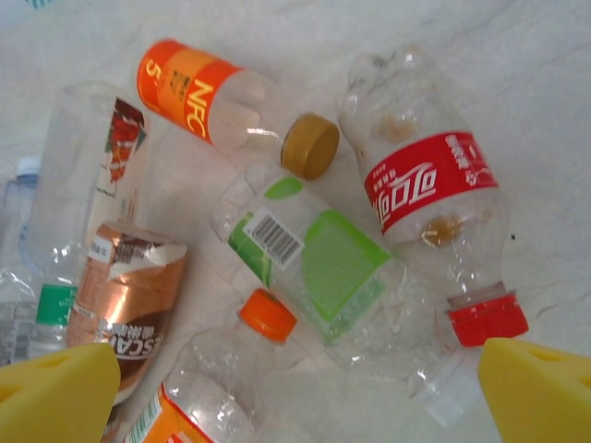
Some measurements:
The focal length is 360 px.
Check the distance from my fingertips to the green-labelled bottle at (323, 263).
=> 83 millimeters.
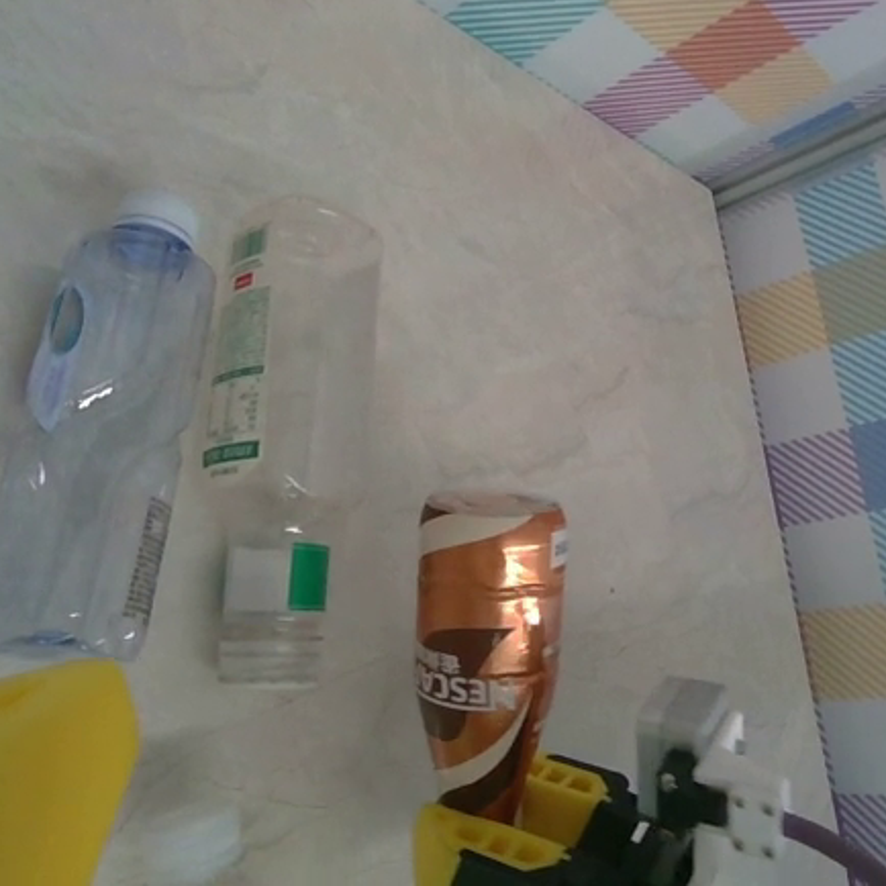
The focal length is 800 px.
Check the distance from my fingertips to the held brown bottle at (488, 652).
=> 208 millimeters.
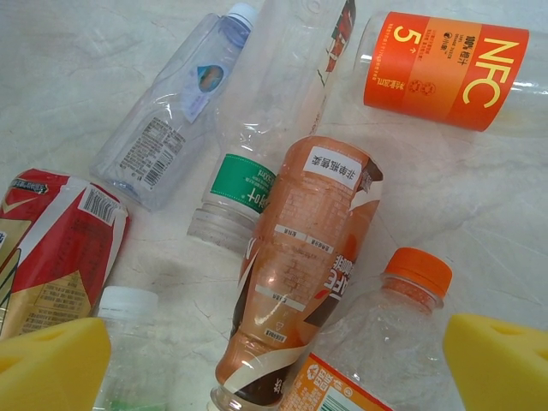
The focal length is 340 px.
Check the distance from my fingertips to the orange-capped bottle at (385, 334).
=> 75 millimeters.
